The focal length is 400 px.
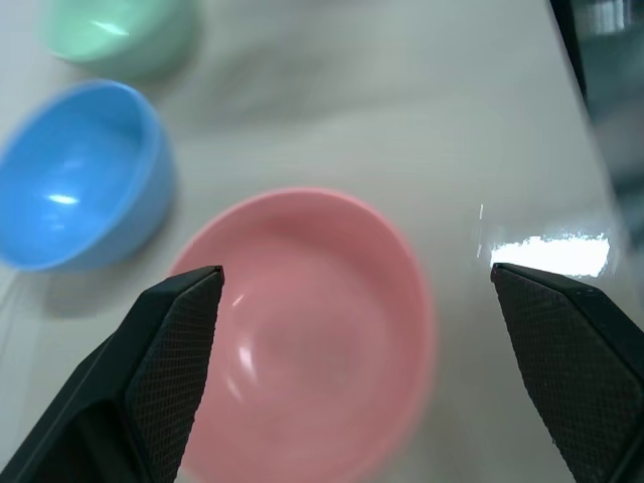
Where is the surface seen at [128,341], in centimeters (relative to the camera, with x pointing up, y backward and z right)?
(-1.6, -6.5, -3.2)

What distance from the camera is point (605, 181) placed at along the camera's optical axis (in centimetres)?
20.2

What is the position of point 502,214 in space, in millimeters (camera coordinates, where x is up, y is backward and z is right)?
(15, -208, 95)

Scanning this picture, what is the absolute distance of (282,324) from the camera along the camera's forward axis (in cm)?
22.3

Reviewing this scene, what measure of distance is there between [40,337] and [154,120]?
0.175 metres

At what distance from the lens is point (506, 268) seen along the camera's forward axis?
0.316 feet

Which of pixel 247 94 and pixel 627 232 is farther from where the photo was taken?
pixel 247 94

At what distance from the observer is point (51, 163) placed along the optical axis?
0.297 metres

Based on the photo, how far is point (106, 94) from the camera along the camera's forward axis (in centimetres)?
29.0

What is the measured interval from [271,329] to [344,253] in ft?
0.197

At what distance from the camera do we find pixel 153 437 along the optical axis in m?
0.063

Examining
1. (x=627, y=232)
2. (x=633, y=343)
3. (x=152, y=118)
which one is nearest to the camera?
(x=633, y=343)

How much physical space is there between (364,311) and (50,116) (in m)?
0.277

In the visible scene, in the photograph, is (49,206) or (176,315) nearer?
(176,315)

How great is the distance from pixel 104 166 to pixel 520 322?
0.312 metres

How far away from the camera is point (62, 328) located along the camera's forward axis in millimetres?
275

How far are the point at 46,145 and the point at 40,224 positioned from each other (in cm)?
6.6

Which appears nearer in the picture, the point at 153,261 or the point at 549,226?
the point at 549,226

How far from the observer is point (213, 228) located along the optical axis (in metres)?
0.215

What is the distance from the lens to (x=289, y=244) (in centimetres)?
22.7

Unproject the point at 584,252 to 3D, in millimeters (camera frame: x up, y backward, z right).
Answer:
(-4, -193, 129)

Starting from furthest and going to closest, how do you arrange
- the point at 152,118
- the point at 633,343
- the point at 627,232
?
1. the point at 152,118
2. the point at 627,232
3. the point at 633,343

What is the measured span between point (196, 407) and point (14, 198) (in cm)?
27.2
